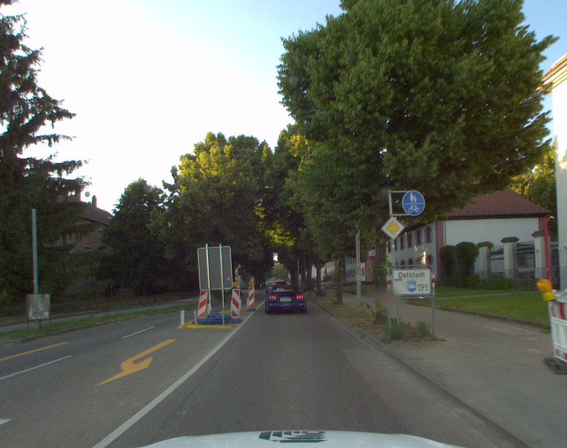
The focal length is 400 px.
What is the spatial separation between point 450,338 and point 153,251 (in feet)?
119

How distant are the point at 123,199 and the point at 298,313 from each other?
32169mm

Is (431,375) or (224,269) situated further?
(224,269)

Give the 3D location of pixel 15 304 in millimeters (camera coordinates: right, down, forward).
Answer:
(-12611, 3742, 18835)

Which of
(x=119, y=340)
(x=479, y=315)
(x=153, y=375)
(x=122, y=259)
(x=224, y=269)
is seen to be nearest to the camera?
(x=153, y=375)

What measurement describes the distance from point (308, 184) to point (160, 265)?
3204cm

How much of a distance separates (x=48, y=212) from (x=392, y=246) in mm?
43437

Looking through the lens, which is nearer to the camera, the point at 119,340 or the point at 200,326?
the point at 119,340

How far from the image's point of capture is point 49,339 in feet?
38.6

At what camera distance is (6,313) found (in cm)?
1619

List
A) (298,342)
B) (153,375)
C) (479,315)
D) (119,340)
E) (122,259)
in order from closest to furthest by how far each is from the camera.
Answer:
(153,375) → (298,342) → (119,340) → (479,315) → (122,259)

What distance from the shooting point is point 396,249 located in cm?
5466

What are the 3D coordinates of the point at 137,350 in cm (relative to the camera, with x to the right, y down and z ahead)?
(-325, 280, 878)

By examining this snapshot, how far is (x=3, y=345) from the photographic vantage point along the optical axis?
10.5 m

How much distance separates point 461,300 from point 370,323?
29.4 ft

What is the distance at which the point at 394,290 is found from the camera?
9.21 meters

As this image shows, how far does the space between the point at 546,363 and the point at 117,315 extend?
17.2 metres

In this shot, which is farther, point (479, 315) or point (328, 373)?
point (479, 315)

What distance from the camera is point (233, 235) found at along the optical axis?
3171 centimetres

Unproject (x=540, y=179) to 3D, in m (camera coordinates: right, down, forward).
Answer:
(31.14, -5.17, 49.77)

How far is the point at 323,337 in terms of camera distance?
1050cm

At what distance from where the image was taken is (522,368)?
19.1 feet

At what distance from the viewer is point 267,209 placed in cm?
4388
